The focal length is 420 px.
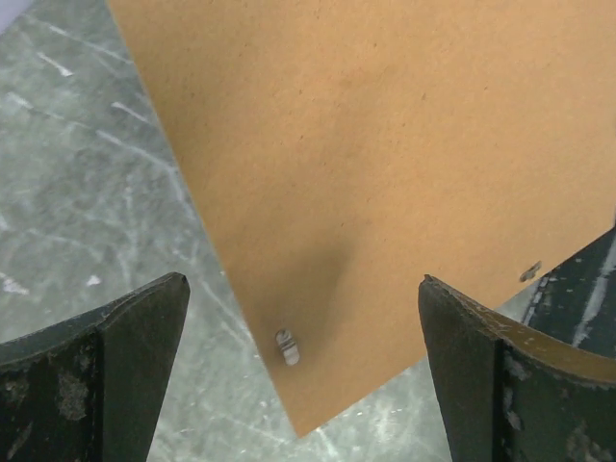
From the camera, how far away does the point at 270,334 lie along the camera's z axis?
20.2cm

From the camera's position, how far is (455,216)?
23.1 cm

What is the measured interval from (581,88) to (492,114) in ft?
0.255

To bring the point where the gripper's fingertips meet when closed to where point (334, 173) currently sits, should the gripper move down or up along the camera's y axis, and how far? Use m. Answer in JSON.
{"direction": "up", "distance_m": 0.044}

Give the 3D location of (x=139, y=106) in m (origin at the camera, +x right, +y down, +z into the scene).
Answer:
(-0.199, -0.147, 0.494)

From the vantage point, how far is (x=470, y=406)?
9.7 cm

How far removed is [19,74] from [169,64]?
471 millimetres

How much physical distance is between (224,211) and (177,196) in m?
0.328

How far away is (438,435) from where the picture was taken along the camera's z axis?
442 mm

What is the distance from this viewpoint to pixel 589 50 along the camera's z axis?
0.234m

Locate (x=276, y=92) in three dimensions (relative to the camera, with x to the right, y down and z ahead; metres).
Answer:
(-0.012, -0.052, 0.158)

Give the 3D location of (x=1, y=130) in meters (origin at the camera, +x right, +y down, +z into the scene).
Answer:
(-0.345, -0.113, 0.471)

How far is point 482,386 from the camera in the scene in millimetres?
90

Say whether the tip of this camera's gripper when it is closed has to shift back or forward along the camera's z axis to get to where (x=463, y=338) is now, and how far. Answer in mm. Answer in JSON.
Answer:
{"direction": "back", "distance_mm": 47}

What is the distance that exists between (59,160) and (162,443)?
32.6 centimetres

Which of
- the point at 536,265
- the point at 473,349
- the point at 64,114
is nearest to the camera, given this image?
the point at 473,349

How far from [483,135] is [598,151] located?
0.408ft

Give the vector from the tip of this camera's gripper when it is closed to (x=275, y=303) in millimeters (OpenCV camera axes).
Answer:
(-12, 16, 47)

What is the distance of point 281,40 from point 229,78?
0.94 inches

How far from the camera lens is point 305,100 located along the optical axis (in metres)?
0.164

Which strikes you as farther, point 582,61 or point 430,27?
point 582,61

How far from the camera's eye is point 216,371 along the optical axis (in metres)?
0.435

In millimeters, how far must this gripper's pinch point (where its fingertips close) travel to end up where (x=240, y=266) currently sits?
41

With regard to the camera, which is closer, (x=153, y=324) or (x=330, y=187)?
(x=153, y=324)

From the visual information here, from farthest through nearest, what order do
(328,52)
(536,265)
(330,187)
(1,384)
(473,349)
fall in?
(536,265), (330,187), (328,52), (473,349), (1,384)

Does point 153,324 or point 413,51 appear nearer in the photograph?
point 153,324

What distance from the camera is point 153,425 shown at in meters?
0.120
